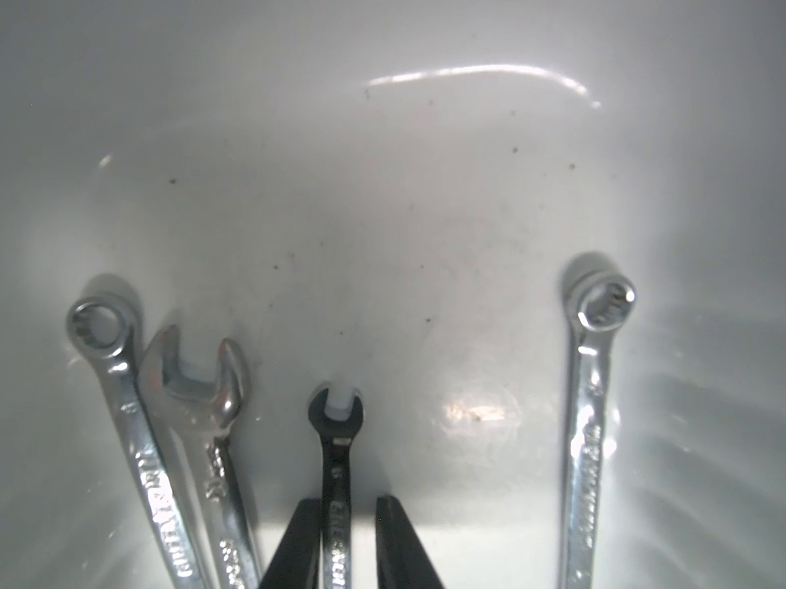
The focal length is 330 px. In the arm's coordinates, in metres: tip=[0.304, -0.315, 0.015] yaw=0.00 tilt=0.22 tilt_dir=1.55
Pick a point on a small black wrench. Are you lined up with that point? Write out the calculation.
Small black wrench: pixel (338, 459)
Spot straight below the gripper: (346, 502)
Gap right in the picture ≈ -0.003 m
Gap up in the picture ≈ 0.016 m
Picture right, in the arm's axes = (cos(yaw), sin(yaw)) = (cos(0.00), sin(0.00)) = (1.000, 0.000)
Picture up, in the arm's axes = (-sin(yaw), cos(yaw)) = (0.000, 1.000)
Move = gap right × picture right + gap up × picture up = -0.003 × (1.000, 0.000) + 0.016 × (0.000, 1.000) = (-0.003, 0.016) m
Target = tip + move = (0.304, -0.315) + (-0.003, 0.016) = (0.301, -0.299) m
Distance to move = √((-0.003)² + 0.016²) = 0.016 m
Lined up (within 0.02 m)? 0.016 < 0.02, so yes
